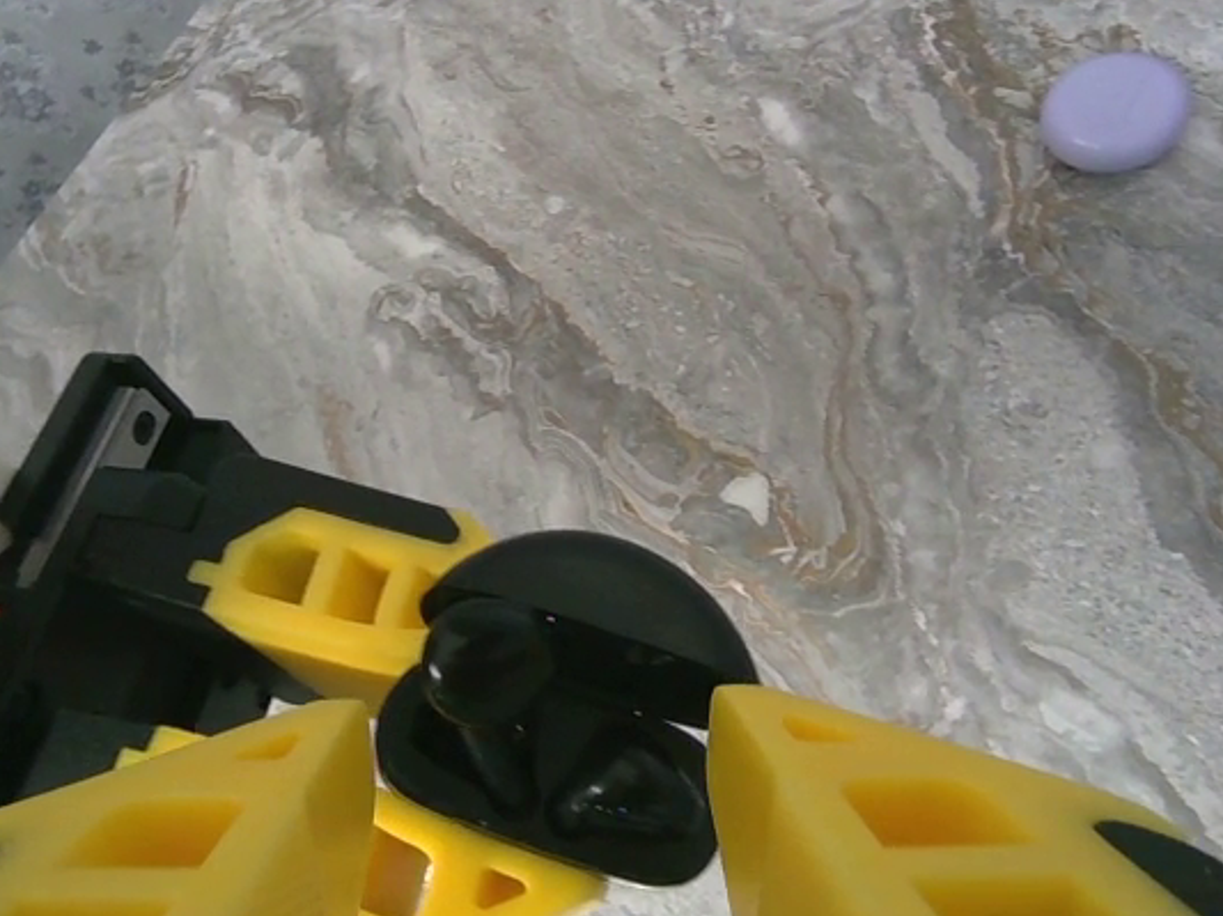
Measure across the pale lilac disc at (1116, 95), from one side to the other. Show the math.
Real span: about 4.8 cm
Opposite edges: (1116, 53), (1116, 173)
Span in the image = 173 - 53 = 120 px
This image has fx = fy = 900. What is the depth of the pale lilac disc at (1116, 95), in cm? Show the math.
Depth = focal length * real span / span in the image = 900 * 4.8 / 120 = 36.0 cm
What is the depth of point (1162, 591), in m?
0.297
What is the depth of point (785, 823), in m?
0.067
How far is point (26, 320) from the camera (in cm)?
58.8
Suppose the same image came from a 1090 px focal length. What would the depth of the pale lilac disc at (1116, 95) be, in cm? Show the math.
Depth = focal length * real span / span in the image = 1090 * 4.8 / 120 = 43.6 cm
